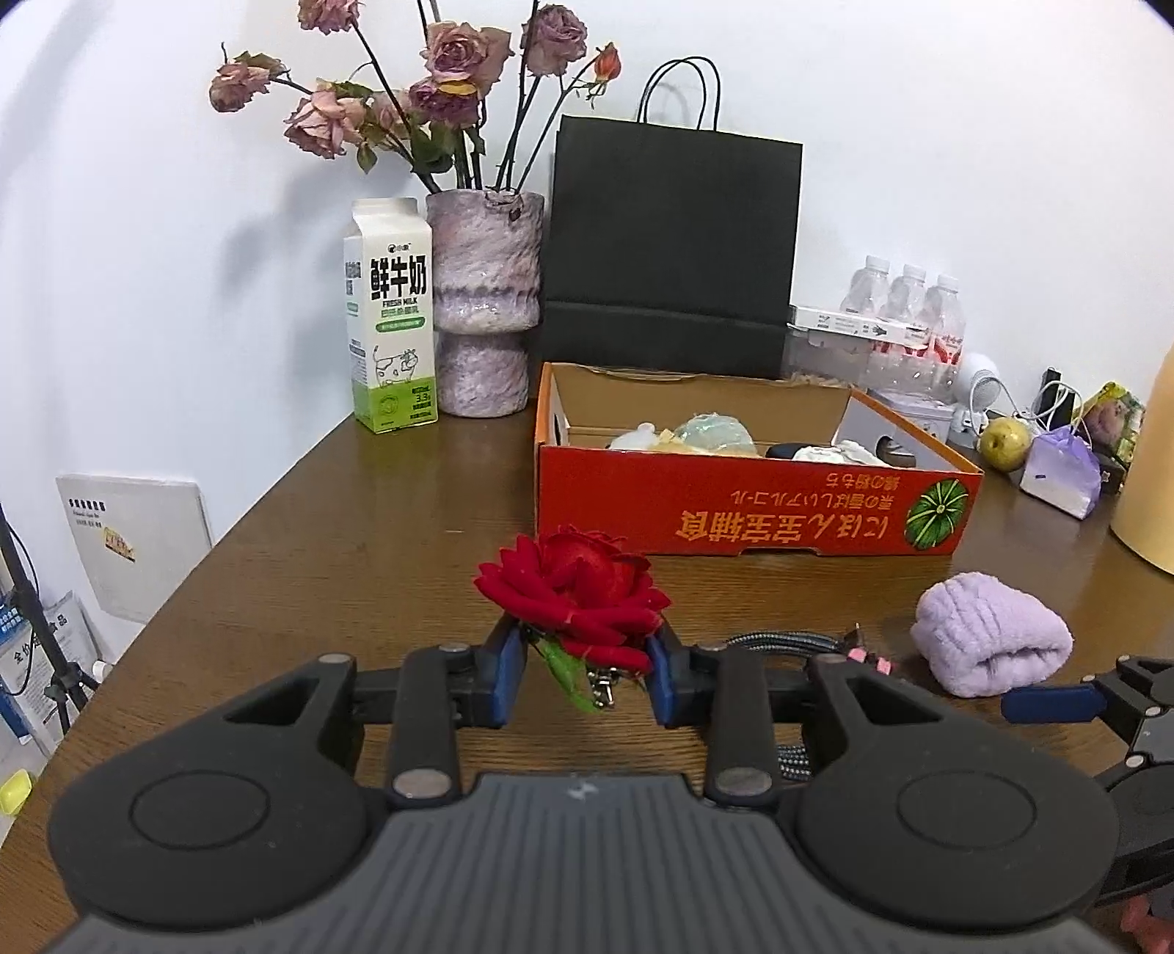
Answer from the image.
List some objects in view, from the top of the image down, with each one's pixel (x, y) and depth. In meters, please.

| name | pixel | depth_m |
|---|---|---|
| dried pink rose | [557, 39] | 0.350 |
| dried pink rose | [456, 56] | 0.336 |
| dried pink rose | [234, 84] | 0.337 |
| dried pink rose | [432, 104] | 0.367 |
| dried pink rose | [384, 114] | 0.461 |
| dried pink rose | [321, 123] | 0.338 |
| milk carton | [387, 244] | 0.453 |
| textured purple vase | [486, 244] | 0.491 |
| black paper bag | [666, 248] | 0.512 |
| clear plastic bottle | [868, 290] | 0.602 |
| clear plastic bottle | [942, 312] | 0.603 |
| clear plastic container | [844, 358] | 0.557 |
| clear plastic bottle | [886, 370] | 0.619 |
| red cardboard box | [661, 503] | 0.327 |
| rolled lavender towel | [978, 635] | 0.210 |

